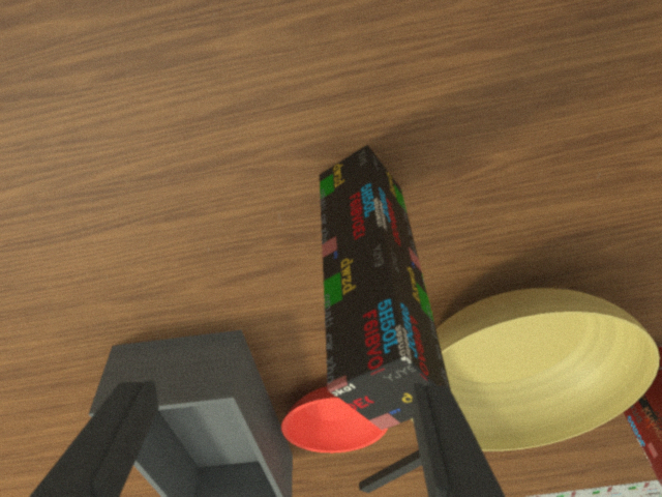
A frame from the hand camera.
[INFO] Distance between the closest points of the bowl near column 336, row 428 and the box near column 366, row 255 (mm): 156
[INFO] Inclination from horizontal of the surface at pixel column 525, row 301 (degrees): 73
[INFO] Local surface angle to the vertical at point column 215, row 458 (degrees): 90
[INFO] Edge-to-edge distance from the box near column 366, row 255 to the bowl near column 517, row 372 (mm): 80
